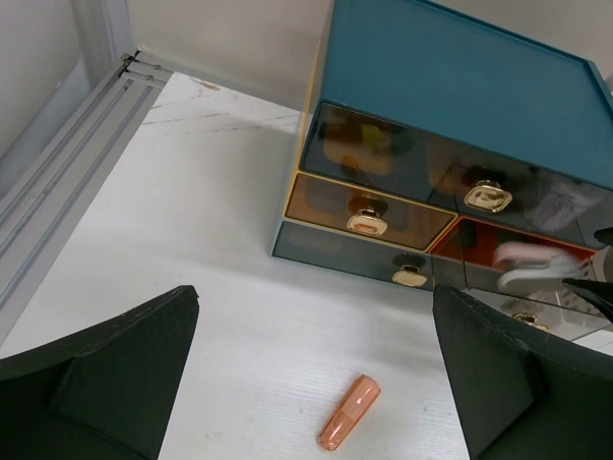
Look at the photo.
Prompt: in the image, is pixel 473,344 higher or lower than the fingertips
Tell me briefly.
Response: In the image, pixel 473,344 appears lower than the fingertips.

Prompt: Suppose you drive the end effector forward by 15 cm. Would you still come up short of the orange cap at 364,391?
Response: no

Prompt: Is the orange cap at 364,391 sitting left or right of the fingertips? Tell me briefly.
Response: It's right for the orange cap at 364,391.

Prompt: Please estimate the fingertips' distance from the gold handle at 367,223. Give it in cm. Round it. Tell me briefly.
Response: Looks like 25 cm.

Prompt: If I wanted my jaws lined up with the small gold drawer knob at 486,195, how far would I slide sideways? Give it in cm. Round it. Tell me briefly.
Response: 14 cm right or so.

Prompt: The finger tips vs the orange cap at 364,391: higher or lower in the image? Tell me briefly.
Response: In the image, the finger tips appear higher than the orange cap at 364,391.

